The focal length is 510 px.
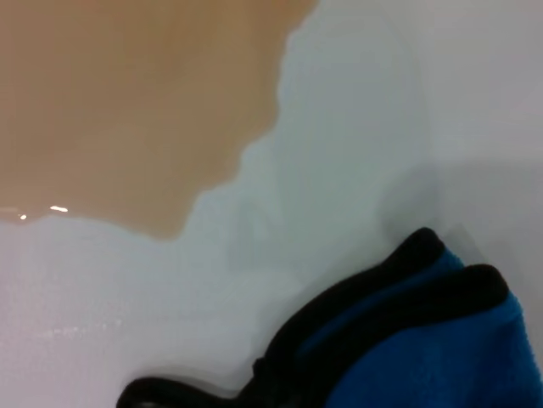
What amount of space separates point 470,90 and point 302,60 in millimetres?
66

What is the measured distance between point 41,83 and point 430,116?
0.147 m

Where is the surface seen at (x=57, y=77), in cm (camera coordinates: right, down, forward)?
(-8.1, -4.7, 19.0)

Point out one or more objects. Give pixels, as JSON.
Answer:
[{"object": "rag", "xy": [440, 357]}]

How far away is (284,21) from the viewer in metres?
0.198

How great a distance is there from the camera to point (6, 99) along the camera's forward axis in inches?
7.43

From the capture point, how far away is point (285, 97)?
201 millimetres

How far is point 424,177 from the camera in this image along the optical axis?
0.680 ft

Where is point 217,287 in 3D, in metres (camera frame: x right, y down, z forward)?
(-0.023, 0.032, 0.201)

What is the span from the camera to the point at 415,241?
0.686 ft

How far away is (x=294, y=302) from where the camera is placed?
0.205 meters

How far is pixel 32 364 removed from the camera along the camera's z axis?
0.637 feet

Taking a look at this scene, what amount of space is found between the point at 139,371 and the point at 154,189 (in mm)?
70

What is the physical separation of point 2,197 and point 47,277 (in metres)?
0.034

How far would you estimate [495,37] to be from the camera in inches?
7.91
